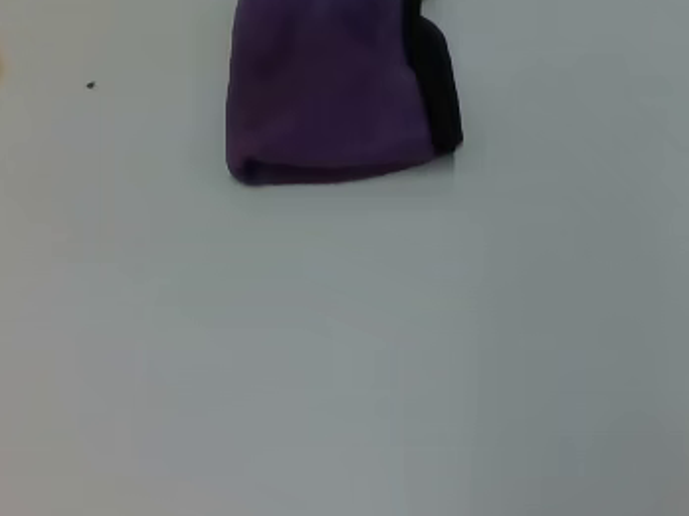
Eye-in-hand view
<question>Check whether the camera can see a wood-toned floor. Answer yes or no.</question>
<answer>no</answer>
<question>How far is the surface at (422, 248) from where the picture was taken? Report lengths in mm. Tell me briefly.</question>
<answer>I'd say 544 mm.</answer>
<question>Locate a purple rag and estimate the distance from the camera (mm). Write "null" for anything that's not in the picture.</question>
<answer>(329, 74), 575 mm</answer>
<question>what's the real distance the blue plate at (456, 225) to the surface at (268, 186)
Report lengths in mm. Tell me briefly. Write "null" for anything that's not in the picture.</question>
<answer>null</answer>
